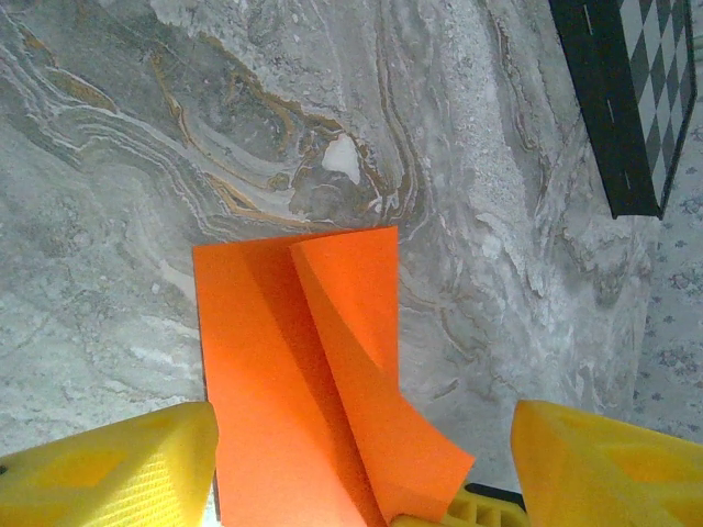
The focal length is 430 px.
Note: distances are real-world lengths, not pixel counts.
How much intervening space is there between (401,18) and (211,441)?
19.0cm

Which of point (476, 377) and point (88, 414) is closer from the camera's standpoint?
point (88, 414)

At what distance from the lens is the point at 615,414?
52.3 centimetres

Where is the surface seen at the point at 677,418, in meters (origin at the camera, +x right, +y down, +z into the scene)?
(0.452, 0.219, 0.602)

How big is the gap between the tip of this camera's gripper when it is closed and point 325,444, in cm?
10.3

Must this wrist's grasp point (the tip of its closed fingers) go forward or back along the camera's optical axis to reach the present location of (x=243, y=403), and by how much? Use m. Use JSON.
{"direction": "forward", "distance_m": 0.061}

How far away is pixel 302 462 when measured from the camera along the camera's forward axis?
0.177m

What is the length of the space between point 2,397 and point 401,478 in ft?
0.441

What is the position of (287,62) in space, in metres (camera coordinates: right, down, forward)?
(-0.025, -0.074, 0.156)

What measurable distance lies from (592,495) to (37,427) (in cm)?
13.1

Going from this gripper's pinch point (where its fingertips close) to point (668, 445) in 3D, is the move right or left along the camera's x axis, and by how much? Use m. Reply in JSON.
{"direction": "right", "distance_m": 0.049}

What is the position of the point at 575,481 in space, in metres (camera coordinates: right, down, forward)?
(0.035, 0.034, 0.068)

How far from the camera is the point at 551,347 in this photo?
1.176 feet

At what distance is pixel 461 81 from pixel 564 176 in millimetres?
156

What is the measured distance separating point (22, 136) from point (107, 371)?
0.066 m

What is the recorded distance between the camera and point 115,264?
12.3cm

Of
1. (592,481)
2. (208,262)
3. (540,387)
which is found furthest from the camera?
(540,387)

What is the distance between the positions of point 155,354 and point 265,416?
0.163ft

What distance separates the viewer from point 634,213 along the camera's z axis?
0.417 metres

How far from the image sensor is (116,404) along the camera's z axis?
12.7 centimetres

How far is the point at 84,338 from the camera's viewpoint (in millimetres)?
119

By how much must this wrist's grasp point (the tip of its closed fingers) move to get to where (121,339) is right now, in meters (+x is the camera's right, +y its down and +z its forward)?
(-0.071, -0.013, 0.033)

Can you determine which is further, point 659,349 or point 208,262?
point 659,349

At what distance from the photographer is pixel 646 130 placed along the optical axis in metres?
0.351

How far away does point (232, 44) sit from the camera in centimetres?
14.1

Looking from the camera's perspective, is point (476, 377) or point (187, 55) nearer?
point (187, 55)

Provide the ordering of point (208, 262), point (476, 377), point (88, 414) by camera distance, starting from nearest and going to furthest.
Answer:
point (88, 414)
point (208, 262)
point (476, 377)
